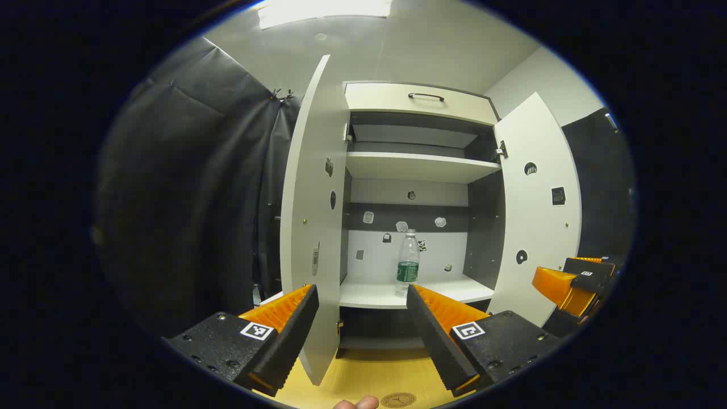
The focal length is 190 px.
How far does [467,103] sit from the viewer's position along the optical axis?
431mm

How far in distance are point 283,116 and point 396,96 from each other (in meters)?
0.667

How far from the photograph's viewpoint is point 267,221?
2.338ft

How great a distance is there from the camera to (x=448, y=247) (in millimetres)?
659

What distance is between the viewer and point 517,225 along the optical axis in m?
0.347

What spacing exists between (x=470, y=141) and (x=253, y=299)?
1218mm

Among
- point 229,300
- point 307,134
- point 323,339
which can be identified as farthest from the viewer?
point 229,300

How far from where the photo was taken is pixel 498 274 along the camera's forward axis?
38.3cm

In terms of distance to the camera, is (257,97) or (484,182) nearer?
(484,182)

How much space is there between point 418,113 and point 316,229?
18.41 inches

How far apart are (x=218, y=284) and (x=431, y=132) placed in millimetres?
1070

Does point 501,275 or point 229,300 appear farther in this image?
point 229,300

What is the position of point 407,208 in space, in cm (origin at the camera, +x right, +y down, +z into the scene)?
(17.3, 0.2, 68.0)

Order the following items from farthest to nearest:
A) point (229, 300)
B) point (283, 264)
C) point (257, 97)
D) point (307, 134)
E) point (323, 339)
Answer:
point (257, 97)
point (229, 300)
point (323, 339)
point (307, 134)
point (283, 264)

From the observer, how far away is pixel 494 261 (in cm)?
43.6

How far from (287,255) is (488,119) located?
2.210 feet

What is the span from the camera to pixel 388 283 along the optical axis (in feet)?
1.925

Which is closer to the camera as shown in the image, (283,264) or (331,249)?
(283,264)

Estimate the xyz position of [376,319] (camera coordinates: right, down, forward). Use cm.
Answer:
(5.5, 48.8, 57.5)

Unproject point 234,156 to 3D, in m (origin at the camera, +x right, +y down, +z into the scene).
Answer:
(-0.514, -0.235, 0.574)

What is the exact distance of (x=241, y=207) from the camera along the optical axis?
63.0 cm

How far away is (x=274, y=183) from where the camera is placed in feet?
2.451

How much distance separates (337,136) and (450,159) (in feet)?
1.041
